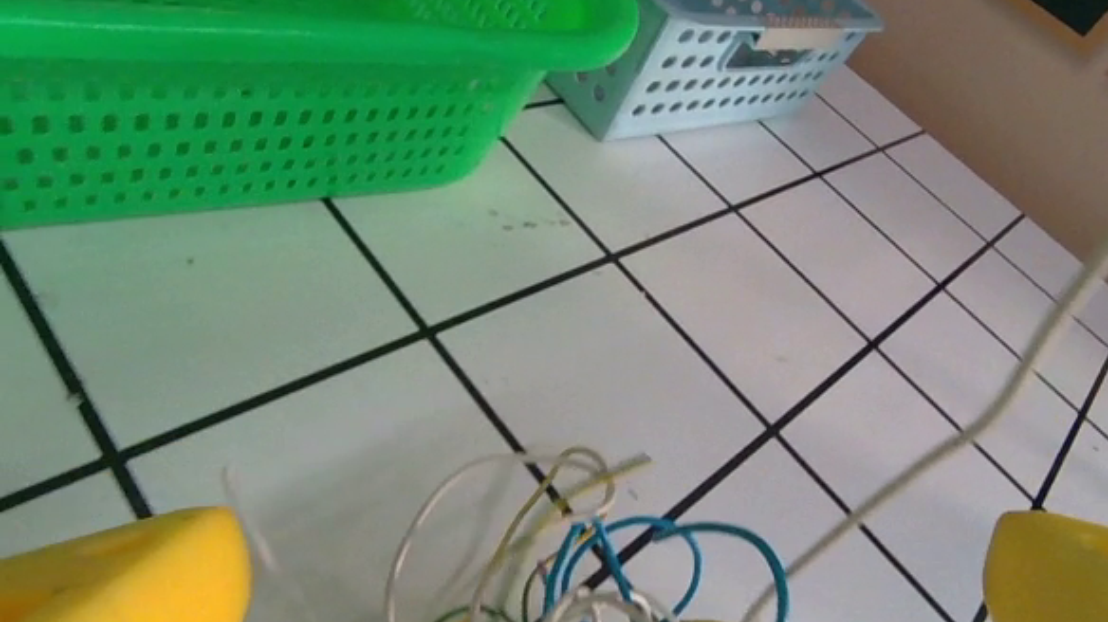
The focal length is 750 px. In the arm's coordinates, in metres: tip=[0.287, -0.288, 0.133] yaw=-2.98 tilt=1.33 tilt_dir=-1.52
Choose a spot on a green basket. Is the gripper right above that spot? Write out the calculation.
Green basket: pixel (570, 6)
Where the gripper would land: below the image
Offset right in the image: about -0.002 m
Offset up in the image: about 0.242 m
Image right, in the arm's axes = (cos(yaw), sin(yaw)) = (cos(-2.98), sin(-2.98)) = (-0.987, -0.161)
Image up, in the arm's axes = (-sin(yaw), cos(yaw)) = (0.161, -0.987)
Move = offset right * image right + offset up * image up = -0.002 * (-0.987, -0.161) + 0.242 * (0.161, -0.987) = (0.041, -0.239) m
Goal = tip + move = (0.287, -0.288) + (0.041, -0.239) = (0.328, -0.527) m
Distance to move = sqrt(0.041^2 + (-0.239)^2) = 0.242 m
Lined up (within 0.02 m)? 0.242 >= 0.02, so no
